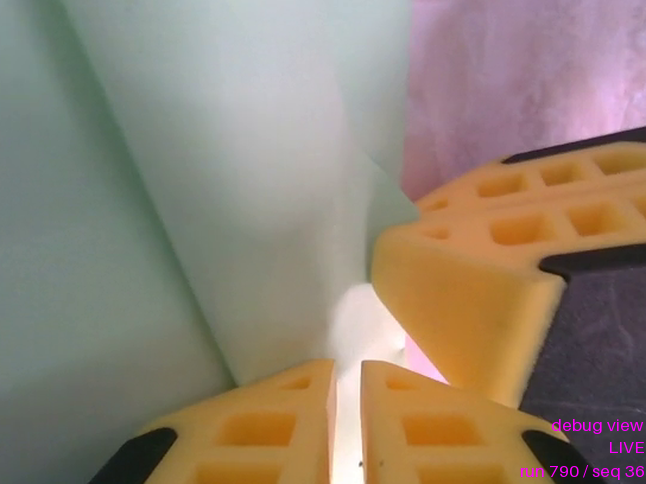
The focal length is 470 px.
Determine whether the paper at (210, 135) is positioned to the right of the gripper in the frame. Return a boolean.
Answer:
False
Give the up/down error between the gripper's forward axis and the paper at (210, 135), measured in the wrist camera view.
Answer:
Up by 5.2 cm
